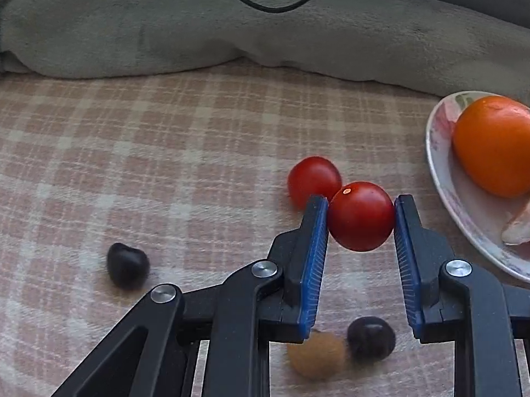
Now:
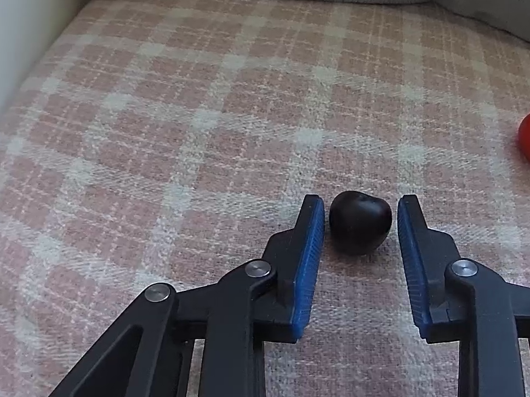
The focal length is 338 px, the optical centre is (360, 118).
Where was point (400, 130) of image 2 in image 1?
[172, 191]
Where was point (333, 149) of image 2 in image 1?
[119, 211]
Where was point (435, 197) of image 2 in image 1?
[193, 248]
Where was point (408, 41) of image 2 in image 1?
[201, 105]
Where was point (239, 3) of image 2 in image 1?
[75, 87]
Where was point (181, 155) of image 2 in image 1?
[28, 219]
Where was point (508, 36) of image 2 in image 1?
[320, 78]
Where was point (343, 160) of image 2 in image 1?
[125, 220]
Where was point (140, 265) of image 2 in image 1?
[9, 294]
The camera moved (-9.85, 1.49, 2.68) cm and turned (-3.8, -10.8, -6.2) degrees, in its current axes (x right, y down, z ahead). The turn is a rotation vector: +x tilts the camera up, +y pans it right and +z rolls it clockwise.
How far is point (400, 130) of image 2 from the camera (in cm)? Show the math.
In image 1: (172, 191)
Lens distortion: too large to triangulate
Depth ≈ 16.5 cm
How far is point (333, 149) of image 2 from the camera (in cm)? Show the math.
In image 1: (119, 211)
Lens distortion: too large to triangulate
Depth ≈ 14.9 cm
